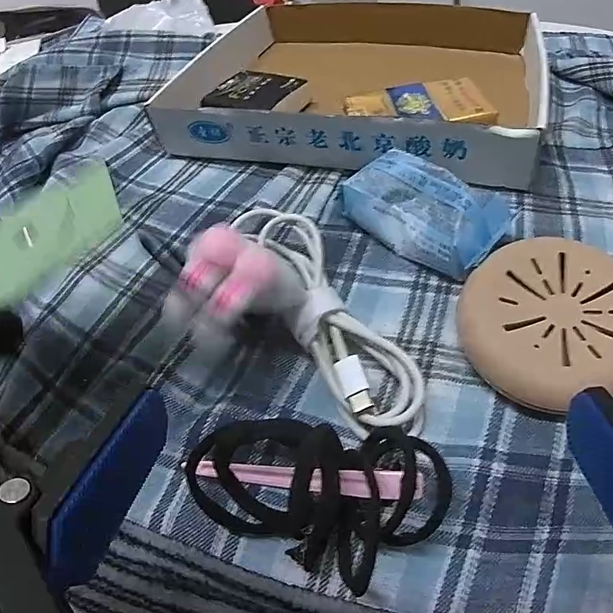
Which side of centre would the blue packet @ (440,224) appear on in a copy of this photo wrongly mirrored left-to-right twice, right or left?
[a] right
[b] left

a

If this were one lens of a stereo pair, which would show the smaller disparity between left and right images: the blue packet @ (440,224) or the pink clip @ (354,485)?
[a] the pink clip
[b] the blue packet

b

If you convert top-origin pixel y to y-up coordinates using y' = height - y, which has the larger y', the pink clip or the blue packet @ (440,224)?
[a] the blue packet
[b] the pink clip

a

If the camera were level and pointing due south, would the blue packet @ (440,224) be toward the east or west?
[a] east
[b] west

b

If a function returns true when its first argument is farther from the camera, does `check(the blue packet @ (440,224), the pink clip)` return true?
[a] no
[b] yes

b

